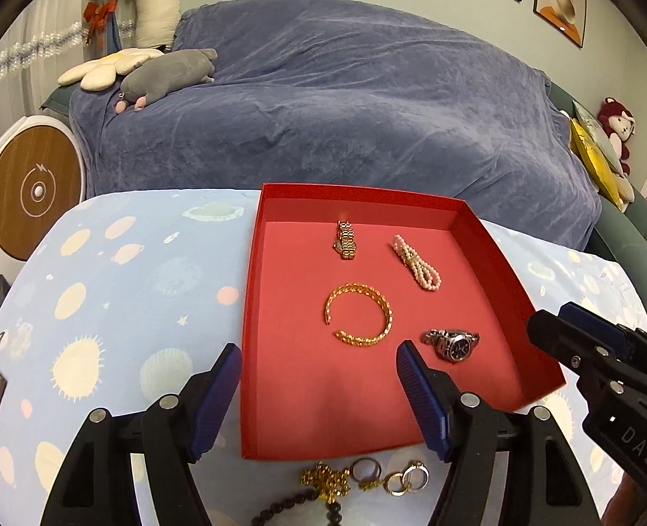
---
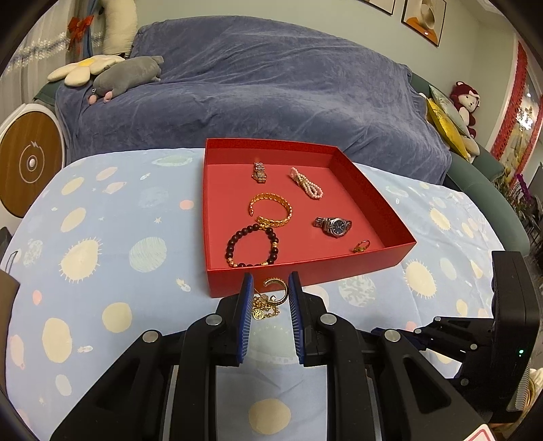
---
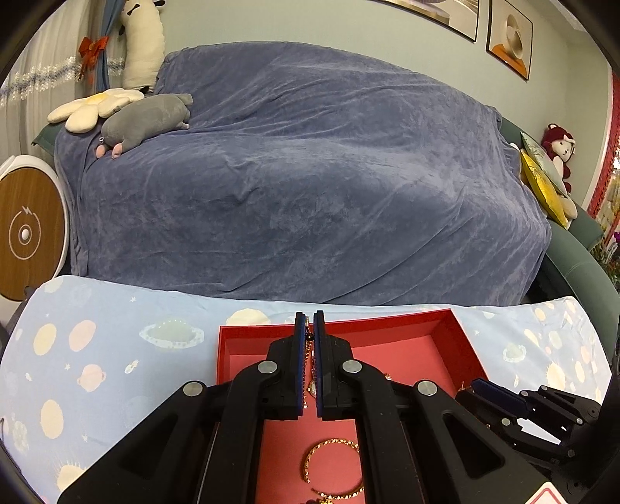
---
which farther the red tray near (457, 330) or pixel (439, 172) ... Pixel (439, 172).
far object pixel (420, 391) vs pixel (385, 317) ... Pixel (385, 317).
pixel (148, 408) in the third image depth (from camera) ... 15cm.
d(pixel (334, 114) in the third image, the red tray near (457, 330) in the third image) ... 93cm.
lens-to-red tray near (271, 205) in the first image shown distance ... 28cm.
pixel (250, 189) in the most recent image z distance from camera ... 63cm.
